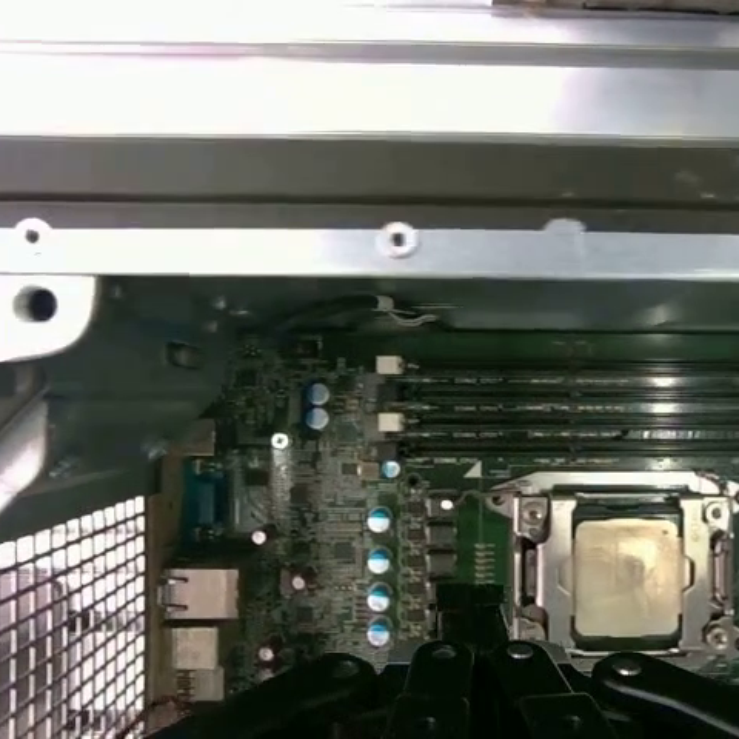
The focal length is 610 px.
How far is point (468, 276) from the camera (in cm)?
8.5
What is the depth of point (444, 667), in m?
0.106
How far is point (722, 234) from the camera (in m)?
0.085
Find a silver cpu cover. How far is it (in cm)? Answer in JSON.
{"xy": [622, 553], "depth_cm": 22.4}
